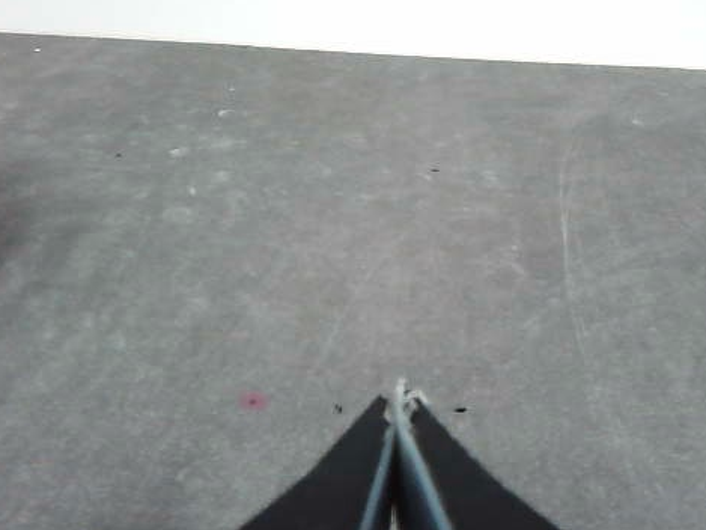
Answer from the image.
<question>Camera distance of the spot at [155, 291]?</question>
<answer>Approximately 0.361 metres</answer>
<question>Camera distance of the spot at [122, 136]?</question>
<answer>Approximately 0.525 metres</answer>
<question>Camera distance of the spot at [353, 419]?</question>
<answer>Approximately 0.288 metres</answer>
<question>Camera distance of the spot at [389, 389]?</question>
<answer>Approximately 0.304 metres</answer>
